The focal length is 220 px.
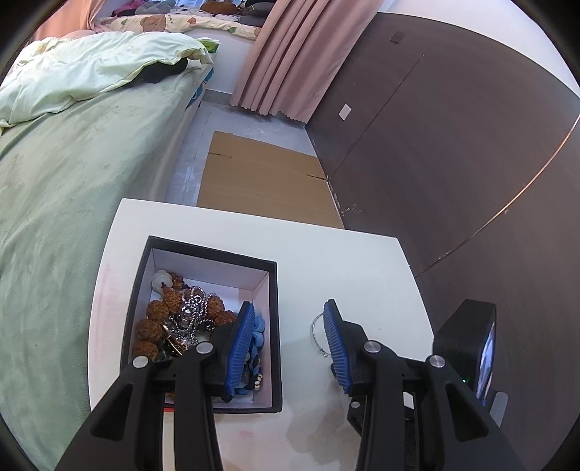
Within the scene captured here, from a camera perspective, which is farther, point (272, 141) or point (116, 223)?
point (272, 141)

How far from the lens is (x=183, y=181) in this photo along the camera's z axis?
0.83 metres

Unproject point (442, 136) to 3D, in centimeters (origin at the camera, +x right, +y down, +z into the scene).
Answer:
(55.4, -40.6, 59.5)

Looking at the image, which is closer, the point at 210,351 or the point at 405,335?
the point at 210,351

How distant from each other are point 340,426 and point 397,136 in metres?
1.00

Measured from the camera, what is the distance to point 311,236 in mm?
302

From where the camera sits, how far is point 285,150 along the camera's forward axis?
1.28 meters

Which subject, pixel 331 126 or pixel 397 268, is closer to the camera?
pixel 397 268

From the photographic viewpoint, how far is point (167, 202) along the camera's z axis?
2.457ft

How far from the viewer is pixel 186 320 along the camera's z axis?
14.9 cm

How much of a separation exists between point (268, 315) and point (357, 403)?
0.10 m

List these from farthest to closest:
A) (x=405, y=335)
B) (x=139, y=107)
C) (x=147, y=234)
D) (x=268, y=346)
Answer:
(x=139, y=107) > (x=405, y=335) > (x=147, y=234) > (x=268, y=346)

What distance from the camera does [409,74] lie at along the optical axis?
68.6 cm

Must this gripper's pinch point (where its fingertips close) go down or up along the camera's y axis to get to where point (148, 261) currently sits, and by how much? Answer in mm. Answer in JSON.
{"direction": "up", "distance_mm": 25}

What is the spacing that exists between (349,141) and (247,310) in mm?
1220

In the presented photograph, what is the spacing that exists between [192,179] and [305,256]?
78.9cm

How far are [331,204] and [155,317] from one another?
1.11 metres

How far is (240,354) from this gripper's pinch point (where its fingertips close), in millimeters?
51

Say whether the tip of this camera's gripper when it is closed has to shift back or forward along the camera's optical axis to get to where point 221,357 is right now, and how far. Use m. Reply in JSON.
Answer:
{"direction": "back", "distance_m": 0.057}

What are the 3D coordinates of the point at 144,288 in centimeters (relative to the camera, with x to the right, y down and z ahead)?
(-10.9, 3.0, 13.8)

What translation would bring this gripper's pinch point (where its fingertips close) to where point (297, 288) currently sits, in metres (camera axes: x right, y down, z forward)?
(0.009, 0.010, 0.117)

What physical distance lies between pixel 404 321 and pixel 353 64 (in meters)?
1.55

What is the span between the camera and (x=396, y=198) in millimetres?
804

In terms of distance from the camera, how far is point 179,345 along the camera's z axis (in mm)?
139

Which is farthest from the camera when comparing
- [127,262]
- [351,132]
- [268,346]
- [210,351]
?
[351,132]

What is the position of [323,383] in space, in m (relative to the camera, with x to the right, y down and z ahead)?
(0.034, 0.138, 0.195)

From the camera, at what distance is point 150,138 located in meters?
0.30
